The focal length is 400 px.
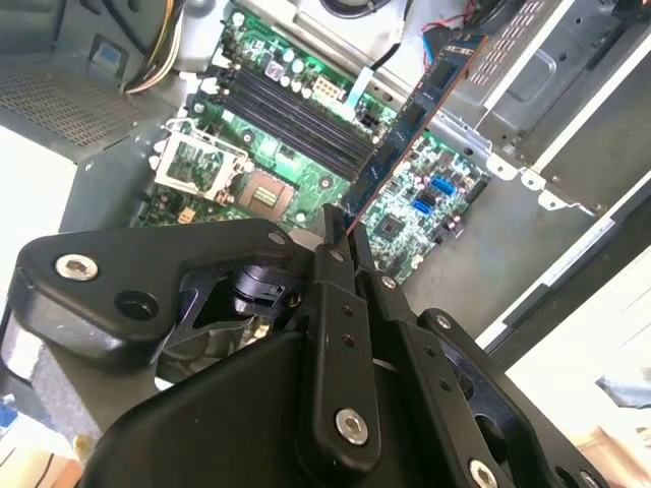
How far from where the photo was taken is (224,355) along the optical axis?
31.7cm

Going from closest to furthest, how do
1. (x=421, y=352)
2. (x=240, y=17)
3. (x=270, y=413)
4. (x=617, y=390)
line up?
(x=270, y=413) → (x=421, y=352) → (x=240, y=17) → (x=617, y=390)

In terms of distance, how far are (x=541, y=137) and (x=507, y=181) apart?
1.64 inches

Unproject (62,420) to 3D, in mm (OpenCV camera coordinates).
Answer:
(-43, 29, 65)

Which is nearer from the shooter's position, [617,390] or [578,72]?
[578,72]

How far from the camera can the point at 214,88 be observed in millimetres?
299

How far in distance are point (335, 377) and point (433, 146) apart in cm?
29.7

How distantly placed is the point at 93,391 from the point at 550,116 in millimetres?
360

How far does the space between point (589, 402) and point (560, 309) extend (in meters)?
0.69

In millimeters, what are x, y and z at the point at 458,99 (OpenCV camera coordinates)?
(77, -83, 230)

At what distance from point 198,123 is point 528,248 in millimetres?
264

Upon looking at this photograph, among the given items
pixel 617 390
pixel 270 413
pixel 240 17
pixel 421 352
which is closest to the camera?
pixel 270 413

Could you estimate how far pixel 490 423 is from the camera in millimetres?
93

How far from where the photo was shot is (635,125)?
22.5 centimetres

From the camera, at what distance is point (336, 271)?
111 mm

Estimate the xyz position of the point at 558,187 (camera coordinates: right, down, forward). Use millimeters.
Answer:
(118, -28, 202)

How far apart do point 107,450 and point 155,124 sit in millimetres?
280

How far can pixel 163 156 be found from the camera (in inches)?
12.40

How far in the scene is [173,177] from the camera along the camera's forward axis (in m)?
0.34

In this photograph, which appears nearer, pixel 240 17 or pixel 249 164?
pixel 240 17

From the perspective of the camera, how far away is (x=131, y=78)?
31.8cm

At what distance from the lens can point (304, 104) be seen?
1.024 ft

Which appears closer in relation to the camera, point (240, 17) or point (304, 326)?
point (304, 326)
